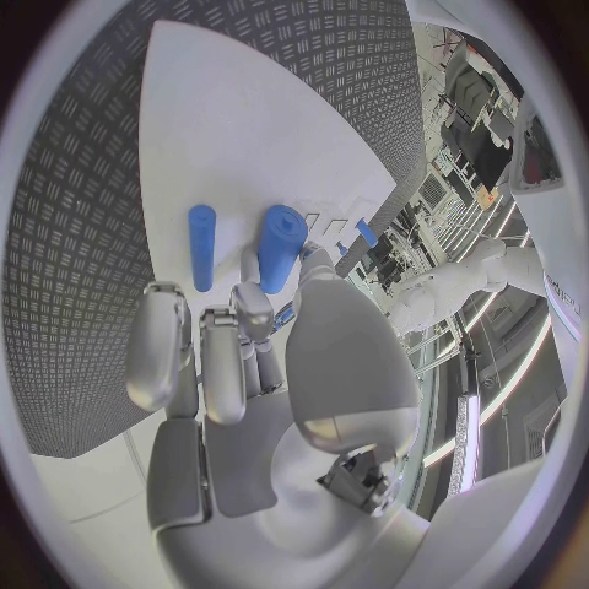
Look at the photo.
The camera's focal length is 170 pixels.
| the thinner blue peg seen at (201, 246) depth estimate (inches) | 3.0 |
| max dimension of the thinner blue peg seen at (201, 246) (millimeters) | 46 |
